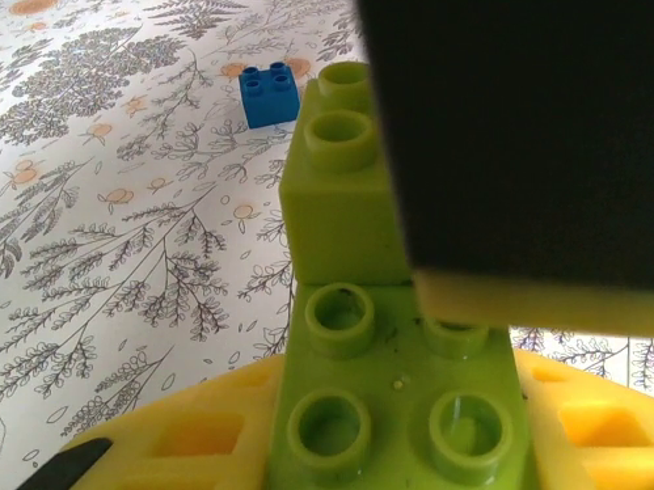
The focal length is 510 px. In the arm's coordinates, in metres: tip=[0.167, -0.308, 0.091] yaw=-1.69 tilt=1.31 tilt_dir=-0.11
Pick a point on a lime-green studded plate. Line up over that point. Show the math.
Lime-green studded plate: pixel (397, 400)
Spot straight below the gripper: (398, 378)
Error right in the picture: about 0.001 m
Error up in the picture: about -0.018 m
Picture right, in the arm's axes = (cos(yaw), sin(yaw)) = (cos(-1.69), sin(-1.69)) = (-0.119, -0.993)
Picture up, in the arm's axes = (-sin(yaw), cos(yaw)) = (0.993, -0.119)
Move = error right * picture right + error up * picture up = 0.001 * (-0.119, -0.993) + (-0.018) * (0.993, -0.119) = (-0.018, 0.001) m
Target = tip + move = (0.167, -0.308) + (-0.018, 0.001) = (0.149, -0.307) m
Length of the move = sqrt((-0.018)^2 + 0.001^2) = 0.018 m
Lined up before the move (within 0.02 m)? 0.018 < 0.02, so yes
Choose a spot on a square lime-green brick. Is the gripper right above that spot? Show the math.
Square lime-green brick: pixel (338, 185)
Spot straight below the gripper: (398, 378)
Error right in the picture: about -0.004 m
Error up in the picture: about 0.003 m
Picture right, in the arm's axes = (cos(yaw), sin(yaw)) = (cos(-1.69), sin(-1.69)) = (-0.119, -0.993)
Picture up, in the arm's axes = (-sin(yaw), cos(yaw)) = (0.993, -0.119)
Move = error right * picture right + error up * picture up = -0.004 * (-0.119, -0.993) + 0.003 * (0.993, -0.119) = (0.003, 0.004) m
Target = tip + move = (0.167, -0.308) + (0.003, 0.004) = (0.170, -0.304) m
Length of the move = sqrt(0.003^2 + 0.004^2) = 0.005 m
Lined up (within 0.02 m)? 0.005 < 0.02, so yes
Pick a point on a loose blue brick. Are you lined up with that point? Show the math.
Loose blue brick: pixel (268, 94)
Spot straight below the gripper: (398, 378)
Error right in the picture: about -0.072 m
Error up in the picture: about 0.205 m
Picture right, in the arm's axes = (cos(yaw), sin(yaw)) = (cos(-1.69), sin(-1.69)) = (-0.119, -0.993)
Picture up, in the arm's axes = (-sin(yaw), cos(yaw)) = (0.993, -0.119)
Move = error right * picture right + error up * picture up = -0.072 * (-0.119, -0.993) + 0.205 * (0.993, -0.119) = (0.212, 0.047) m
Target = tip + move = (0.167, -0.308) + (0.212, 0.047) = (0.379, -0.261) m
Length of the move = sqrt(0.212^2 + 0.047^2) = 0.217 m
Lined up (within 0.02 m)? 0.217 >= 0.02, so no
